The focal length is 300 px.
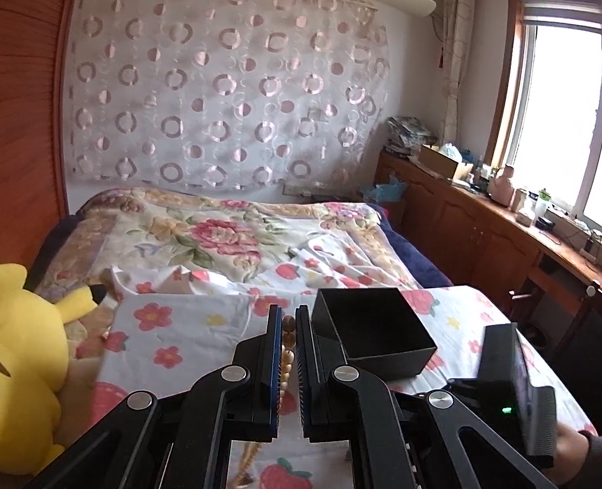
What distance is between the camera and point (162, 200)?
1.245 meters

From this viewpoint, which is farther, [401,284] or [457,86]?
[457,86]

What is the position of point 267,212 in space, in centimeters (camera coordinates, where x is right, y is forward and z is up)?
(-15.6, 140.3, 15.0)

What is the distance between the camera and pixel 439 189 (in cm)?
178.0

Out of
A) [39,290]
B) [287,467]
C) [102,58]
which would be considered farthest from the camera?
[102,58]

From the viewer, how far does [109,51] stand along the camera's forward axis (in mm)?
1357

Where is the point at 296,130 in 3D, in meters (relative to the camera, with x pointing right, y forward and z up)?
(-0.031, 2.060, 0.808)

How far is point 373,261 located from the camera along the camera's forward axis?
117.0cm

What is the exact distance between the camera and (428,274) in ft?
3.828

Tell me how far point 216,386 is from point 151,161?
2.113 meters

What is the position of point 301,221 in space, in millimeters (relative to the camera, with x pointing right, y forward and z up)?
(0, 1386, 104)

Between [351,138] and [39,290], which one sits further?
[351,138]

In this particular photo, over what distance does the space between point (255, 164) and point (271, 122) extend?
1.074 ft

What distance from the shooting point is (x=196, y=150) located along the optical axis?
75.10 inches

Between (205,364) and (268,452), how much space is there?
0.131m

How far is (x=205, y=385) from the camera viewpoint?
73mm

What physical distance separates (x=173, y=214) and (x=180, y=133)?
3.008 feet

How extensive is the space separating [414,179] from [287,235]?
121.1cm

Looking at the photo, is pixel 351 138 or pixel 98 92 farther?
pixel 351 138

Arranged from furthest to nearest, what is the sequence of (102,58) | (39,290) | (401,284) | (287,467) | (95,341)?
1. (102,58)
2. (401,284)
3. (39,290)
4. (95,341)
5. (287,467)

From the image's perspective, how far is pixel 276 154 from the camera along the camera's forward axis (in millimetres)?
2108

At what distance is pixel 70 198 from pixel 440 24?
3210 mm

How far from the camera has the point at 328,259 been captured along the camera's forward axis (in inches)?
43.67
